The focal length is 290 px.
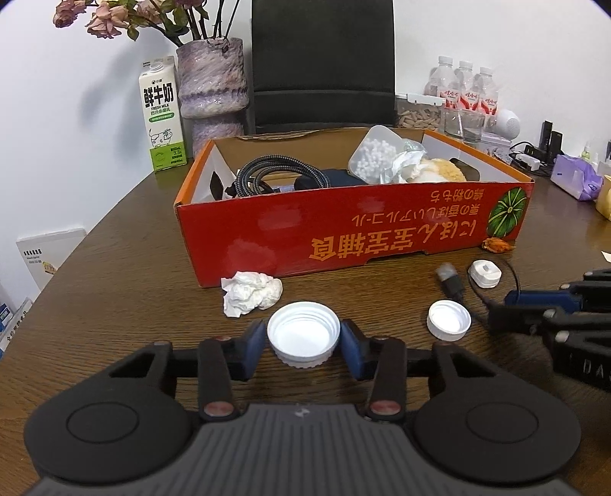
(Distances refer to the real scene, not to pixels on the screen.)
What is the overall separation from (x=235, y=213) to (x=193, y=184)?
60 mm

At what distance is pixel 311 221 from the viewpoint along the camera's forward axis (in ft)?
0.627

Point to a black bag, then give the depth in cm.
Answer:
(323, 65), 41.8 cm

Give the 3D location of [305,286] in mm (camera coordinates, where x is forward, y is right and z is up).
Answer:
(210, 2, -23)

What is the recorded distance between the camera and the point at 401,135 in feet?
1.283

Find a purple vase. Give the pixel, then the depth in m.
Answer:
(212,88), 0.411 m

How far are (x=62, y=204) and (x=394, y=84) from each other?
92.4cm

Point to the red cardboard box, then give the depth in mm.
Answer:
(344, 237), 204 mm

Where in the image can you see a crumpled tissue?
(250, 292)

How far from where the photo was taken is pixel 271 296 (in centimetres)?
18.8

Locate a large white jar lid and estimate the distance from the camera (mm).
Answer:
(304,338), 147 mm

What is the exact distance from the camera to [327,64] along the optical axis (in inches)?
16.41

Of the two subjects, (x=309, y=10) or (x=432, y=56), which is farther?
(x=432, y=56)

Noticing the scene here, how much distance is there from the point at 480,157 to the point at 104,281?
43.9 centimetres

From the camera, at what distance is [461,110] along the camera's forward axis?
0.477m

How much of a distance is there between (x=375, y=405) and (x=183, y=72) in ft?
1.784

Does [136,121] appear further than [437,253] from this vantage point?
Yes

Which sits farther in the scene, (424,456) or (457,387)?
(457,387)

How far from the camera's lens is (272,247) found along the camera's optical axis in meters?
0.198

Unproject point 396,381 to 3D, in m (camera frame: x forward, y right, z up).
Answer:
(0.071, 0.026, -0.035)

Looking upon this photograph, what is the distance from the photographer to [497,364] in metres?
0.140

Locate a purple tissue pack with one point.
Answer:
(577, 179)

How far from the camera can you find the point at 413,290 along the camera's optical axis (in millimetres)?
200
